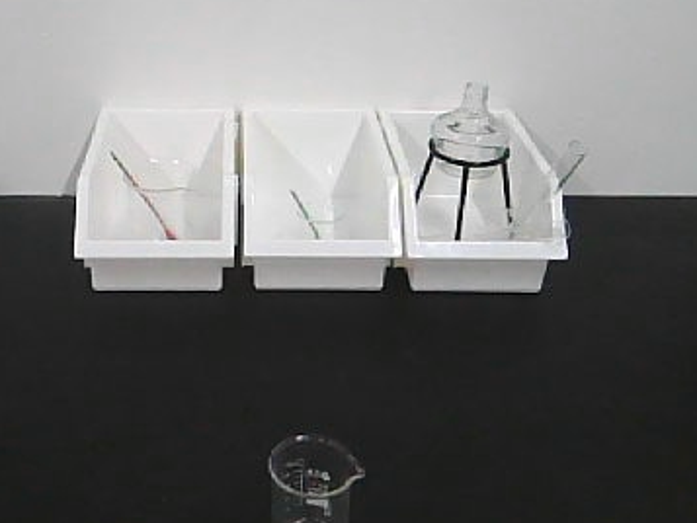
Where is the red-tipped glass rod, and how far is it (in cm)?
(166, 229), 106.7 cm
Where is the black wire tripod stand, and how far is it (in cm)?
(500, 160), 104.0 cm
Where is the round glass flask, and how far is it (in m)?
(465, 149), 0.972 m
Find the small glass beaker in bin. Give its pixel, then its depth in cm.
(164, 176), 111.8 cm
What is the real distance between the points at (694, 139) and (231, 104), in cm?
54.8
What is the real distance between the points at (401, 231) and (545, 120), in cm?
29.9
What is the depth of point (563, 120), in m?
1.12
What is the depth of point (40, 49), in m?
1.07
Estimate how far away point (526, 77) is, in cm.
109.2
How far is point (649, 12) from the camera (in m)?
1.07
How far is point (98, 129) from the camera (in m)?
1.10
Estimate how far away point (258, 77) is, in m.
1.09
